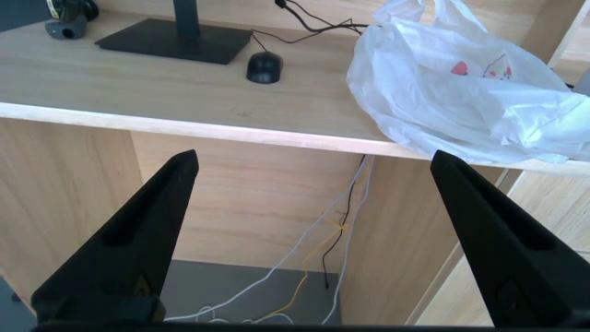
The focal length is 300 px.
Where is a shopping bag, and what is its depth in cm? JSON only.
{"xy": [461, 83], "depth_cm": 24.9}
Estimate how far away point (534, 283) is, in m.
0.074
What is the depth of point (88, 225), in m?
0.719
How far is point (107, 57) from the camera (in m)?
0.446
